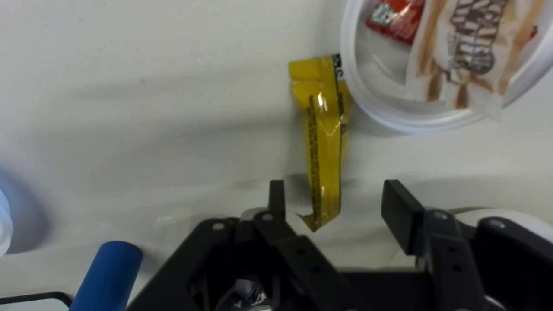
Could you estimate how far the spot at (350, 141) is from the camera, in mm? about 173 mm
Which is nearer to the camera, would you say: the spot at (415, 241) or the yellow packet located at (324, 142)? the spot at (415, 241)
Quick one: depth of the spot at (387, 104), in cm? about 15.9 cm
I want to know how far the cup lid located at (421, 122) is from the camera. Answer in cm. about 16.5 cm
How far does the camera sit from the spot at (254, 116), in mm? about 162 mm
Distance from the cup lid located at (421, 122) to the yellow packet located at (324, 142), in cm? about 5.3 cm
